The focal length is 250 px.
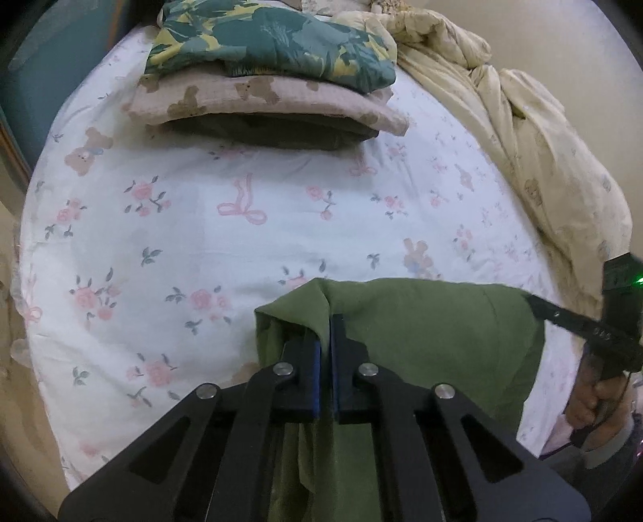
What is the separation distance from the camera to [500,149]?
1.670 ft

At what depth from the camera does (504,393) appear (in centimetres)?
16.0

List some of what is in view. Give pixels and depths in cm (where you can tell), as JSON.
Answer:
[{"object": "cream duvet", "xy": [546, 163]}, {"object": "white floral bed sheet", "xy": [241, 225], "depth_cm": 21.9}]

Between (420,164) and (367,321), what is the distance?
0.327m

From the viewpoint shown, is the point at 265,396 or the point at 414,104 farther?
the point at 414,104

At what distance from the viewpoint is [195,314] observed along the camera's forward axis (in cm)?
17.3

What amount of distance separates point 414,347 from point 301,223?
6.32 inches

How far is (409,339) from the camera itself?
135mm

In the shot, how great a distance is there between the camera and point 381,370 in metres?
0.075

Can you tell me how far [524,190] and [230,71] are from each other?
2.272 ft

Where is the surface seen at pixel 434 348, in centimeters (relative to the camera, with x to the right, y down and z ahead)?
(7.1, 5.7, 13.9)

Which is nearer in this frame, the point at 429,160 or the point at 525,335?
the point at 525,335

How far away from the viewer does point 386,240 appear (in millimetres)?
279

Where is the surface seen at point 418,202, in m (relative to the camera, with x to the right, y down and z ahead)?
(0.137, -0.079, 0.327)

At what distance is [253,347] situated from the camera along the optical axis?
7.10 inches

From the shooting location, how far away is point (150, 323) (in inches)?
6.08

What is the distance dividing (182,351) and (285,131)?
0.252m
